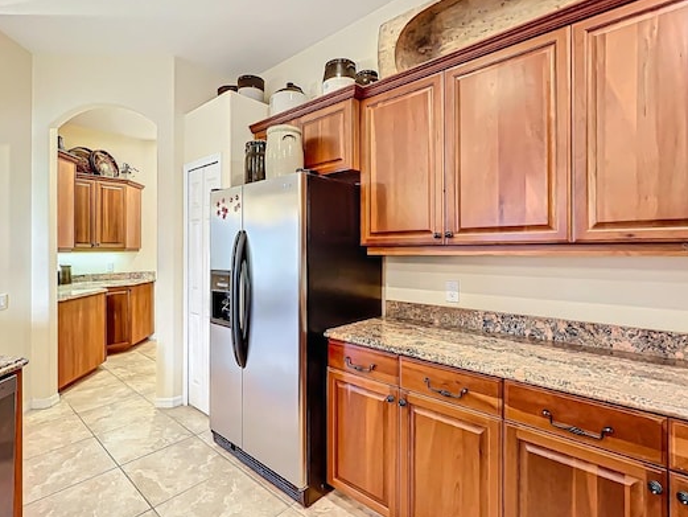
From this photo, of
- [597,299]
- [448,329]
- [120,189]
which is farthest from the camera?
[120,189]

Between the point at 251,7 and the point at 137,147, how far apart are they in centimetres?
385

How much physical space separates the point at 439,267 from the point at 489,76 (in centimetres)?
107

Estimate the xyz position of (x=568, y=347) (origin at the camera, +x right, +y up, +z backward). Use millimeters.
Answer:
(1038, -410, -1862)

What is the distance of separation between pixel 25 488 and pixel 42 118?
2.82m

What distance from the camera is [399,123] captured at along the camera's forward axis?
2117 mm

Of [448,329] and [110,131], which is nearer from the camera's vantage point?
[448,329]

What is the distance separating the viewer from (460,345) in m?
1.85

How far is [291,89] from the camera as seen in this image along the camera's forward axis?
288 centimetres

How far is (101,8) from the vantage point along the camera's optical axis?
8.03 ft

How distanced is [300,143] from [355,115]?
40 cm

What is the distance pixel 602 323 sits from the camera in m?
1.85

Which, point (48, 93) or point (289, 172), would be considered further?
point (48, 93)

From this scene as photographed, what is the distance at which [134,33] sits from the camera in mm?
2770

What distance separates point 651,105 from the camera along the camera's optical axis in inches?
57.3

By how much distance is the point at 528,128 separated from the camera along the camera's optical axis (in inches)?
67.6

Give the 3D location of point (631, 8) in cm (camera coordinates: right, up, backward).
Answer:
(107, 94, -148)

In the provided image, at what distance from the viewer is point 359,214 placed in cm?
234

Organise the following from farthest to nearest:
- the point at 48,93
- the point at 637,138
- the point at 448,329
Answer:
1. the point at 48,93
2. the point at 448,329
3. the point at 637,138

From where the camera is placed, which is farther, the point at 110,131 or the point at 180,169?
the point at 110,131

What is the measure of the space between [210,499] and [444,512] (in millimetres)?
1276

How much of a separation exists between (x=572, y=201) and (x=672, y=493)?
1.01m

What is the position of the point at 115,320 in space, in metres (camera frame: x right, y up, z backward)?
(-3.00, -0.81, -4.70)
